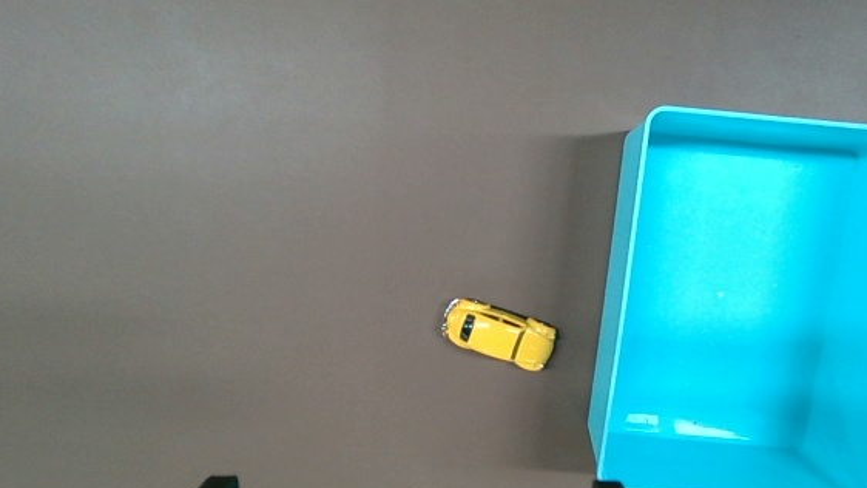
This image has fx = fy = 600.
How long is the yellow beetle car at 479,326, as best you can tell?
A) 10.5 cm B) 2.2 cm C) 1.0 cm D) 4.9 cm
A)
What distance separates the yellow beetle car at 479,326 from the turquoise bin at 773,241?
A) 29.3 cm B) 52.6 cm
A)
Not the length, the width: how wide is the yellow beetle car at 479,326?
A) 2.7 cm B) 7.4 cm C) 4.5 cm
C)
